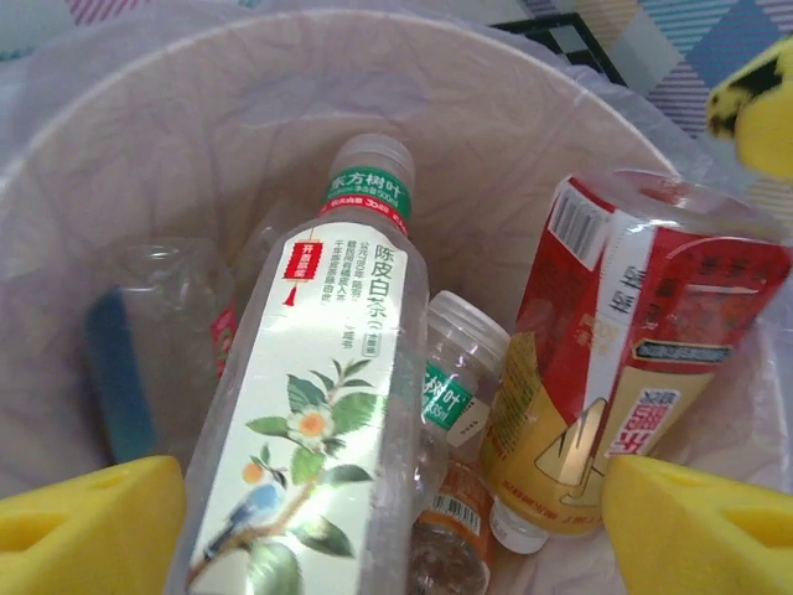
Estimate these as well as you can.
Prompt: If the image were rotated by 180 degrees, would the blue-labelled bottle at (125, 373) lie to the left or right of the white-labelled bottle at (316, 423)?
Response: right

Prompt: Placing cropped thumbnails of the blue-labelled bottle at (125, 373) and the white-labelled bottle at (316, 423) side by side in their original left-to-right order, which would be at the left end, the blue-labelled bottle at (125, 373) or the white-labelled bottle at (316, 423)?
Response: the blue-labelled bottle

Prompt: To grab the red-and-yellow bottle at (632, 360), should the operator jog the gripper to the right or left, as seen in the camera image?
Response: right

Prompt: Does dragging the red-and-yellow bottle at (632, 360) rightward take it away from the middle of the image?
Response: yes

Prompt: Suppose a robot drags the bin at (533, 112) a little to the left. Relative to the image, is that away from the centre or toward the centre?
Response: toward the centre

